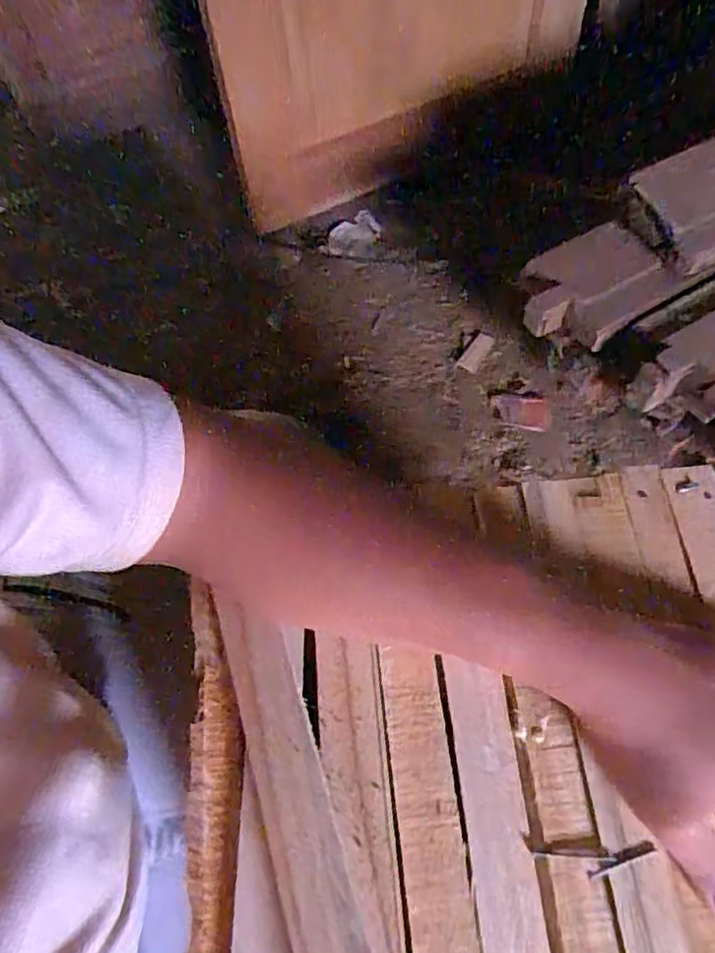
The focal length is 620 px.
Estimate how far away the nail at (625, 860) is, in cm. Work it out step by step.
Endpoints: (587, 874), (654, 844)
Physical size ≈ 3.6 cm
Size in pixels = √((654 - 587)² + (874 - 844)²) = 73 px
Depth = focal length × physical size / size in pixels = 620 × 3.6 / 73 = 30.6 cm
